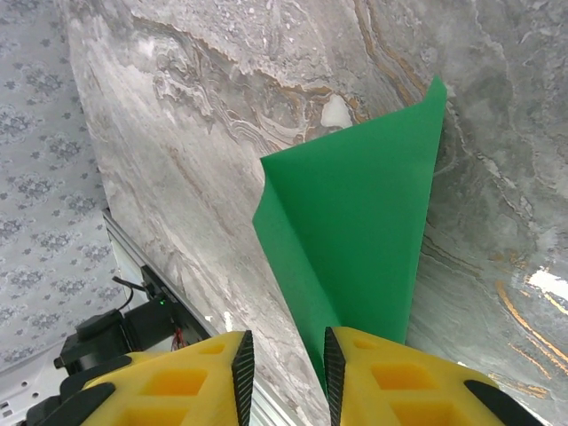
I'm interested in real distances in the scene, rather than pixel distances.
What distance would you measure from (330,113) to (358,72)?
1.04 inches

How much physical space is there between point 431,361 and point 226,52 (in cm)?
22.0

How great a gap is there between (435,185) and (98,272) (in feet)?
2.59

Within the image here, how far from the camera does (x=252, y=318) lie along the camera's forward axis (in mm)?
335

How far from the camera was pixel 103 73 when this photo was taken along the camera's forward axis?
0.42 m

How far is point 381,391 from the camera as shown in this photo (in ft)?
0.20

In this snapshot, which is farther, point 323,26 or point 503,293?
point 323,26

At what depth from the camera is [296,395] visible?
0.32 meters

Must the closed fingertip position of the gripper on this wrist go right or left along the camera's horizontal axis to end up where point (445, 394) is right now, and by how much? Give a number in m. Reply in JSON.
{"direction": "right", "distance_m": 0.026}

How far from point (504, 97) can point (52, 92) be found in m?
0.67

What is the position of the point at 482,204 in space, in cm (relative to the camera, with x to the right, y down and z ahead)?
(7.8, -0.4, 13.7)

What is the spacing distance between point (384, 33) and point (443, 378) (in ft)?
0.44

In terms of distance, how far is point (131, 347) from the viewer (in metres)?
0.47

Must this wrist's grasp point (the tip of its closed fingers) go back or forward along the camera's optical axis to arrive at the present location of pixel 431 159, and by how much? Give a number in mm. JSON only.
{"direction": "forward", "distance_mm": 38}

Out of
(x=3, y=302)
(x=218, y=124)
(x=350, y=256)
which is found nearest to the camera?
(x=350, y=256)

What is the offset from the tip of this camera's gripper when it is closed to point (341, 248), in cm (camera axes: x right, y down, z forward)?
(2.1, -2.2, 4.2)

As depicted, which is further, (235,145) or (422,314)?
(235,145)

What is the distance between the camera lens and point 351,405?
0.06 meters

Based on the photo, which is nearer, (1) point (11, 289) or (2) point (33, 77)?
(2) point (33, 77)

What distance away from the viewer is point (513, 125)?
4.73 inches

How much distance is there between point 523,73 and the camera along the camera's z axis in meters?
0.11

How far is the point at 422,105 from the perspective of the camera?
5.18 inches

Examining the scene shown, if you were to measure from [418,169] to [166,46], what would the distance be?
0.809ft

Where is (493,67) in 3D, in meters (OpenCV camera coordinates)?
(0.072, -0.051, 0.119)

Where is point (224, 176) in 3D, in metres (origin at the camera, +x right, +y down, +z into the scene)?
(-0.050, -0.031, 0.285)

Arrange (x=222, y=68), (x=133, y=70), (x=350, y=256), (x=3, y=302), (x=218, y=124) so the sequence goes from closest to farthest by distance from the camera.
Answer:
(x=350, y=256), (x=222, y=68), (x=218, y=124), (x=133, y=70), (x=3, y=302)

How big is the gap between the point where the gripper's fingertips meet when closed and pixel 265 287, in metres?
0.20
